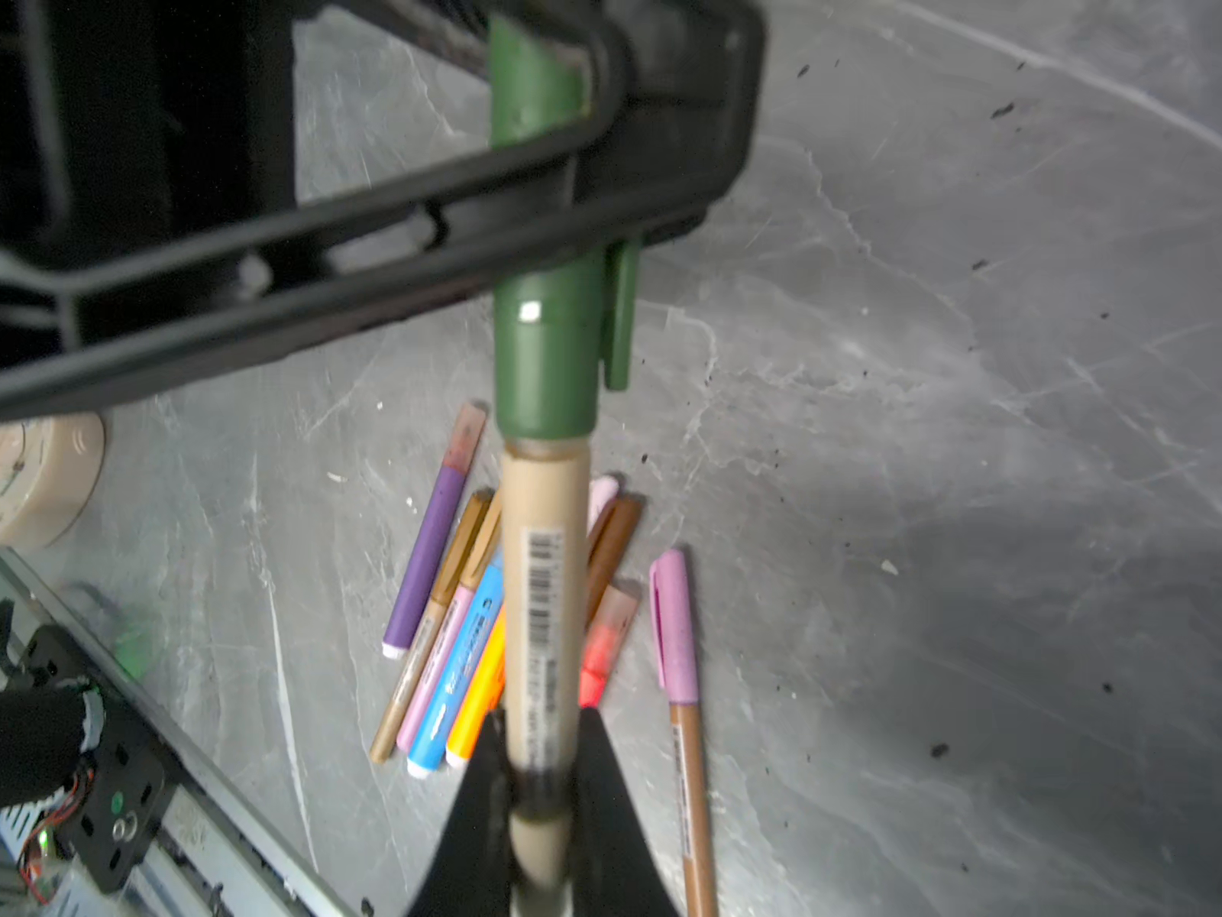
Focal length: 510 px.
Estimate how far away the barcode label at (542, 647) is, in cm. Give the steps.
Actual size: about 3.7 cm
Edges: (541, 769), (543, 530)
Size in the image = sqrt((543 - 541)^2 + (769 - 530)^2) = 239 px
Distance from the camera = focal length * actual size / size in the image = 510 * 3.7 / 239 = 7.9 cm
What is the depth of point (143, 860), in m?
0.302
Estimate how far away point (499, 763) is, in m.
0.077
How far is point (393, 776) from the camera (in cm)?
26.1
